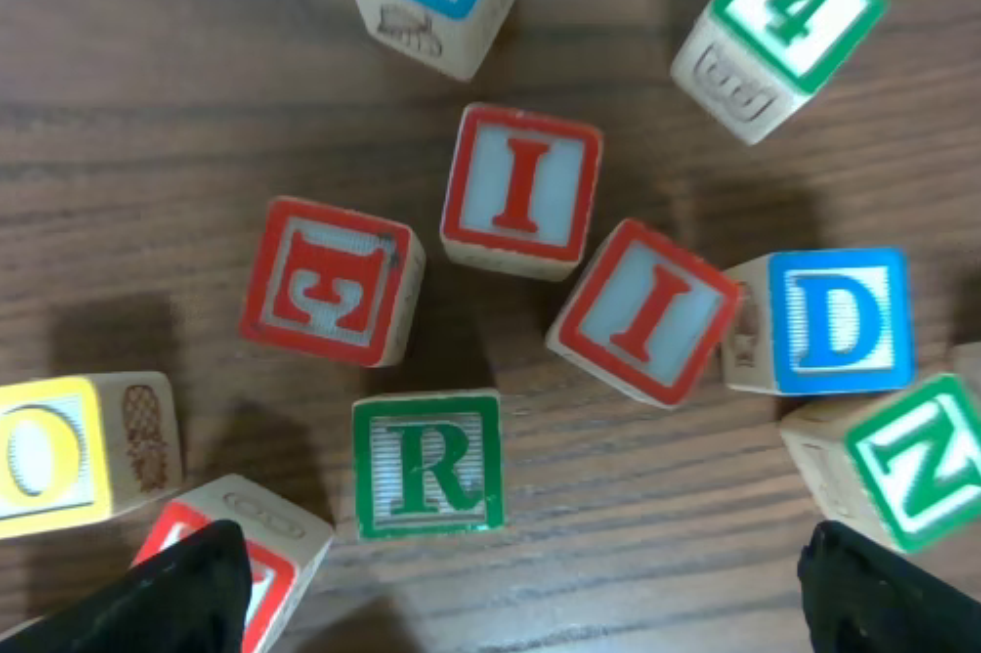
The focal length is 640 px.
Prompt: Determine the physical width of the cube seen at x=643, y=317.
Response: 3 centimeters

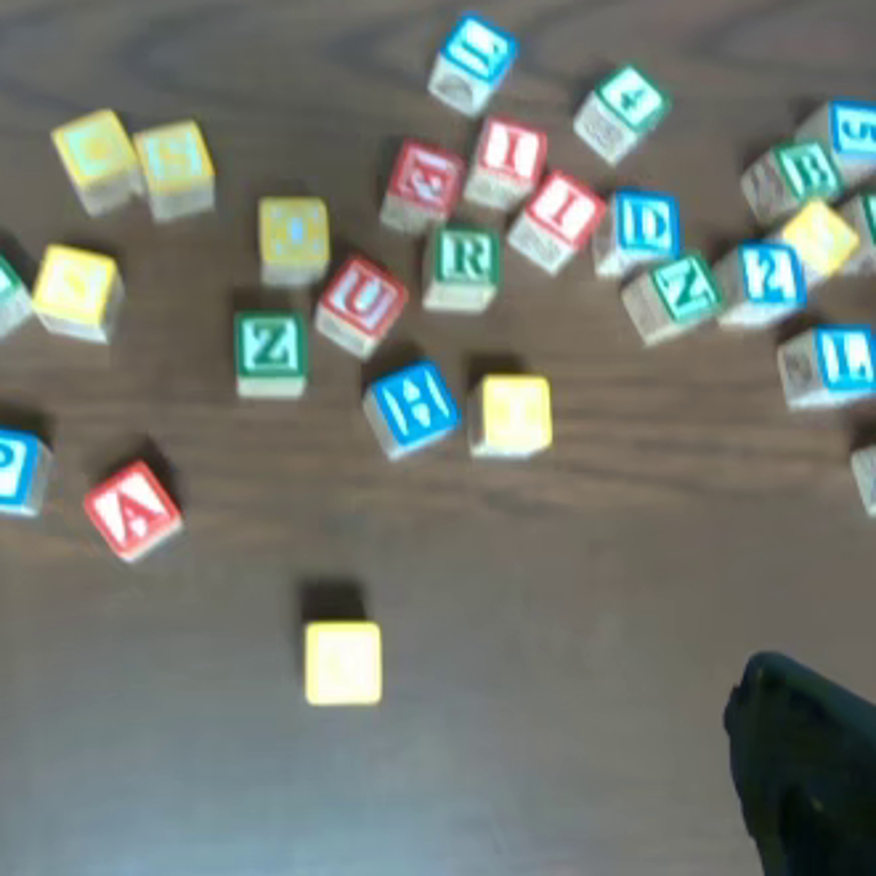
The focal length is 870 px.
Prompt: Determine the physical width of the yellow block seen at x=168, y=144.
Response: 3 centimeters

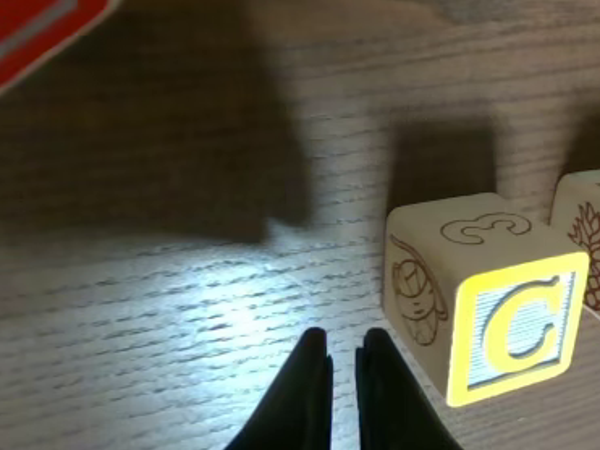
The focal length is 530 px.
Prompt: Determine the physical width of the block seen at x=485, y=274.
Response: 4 centimeters

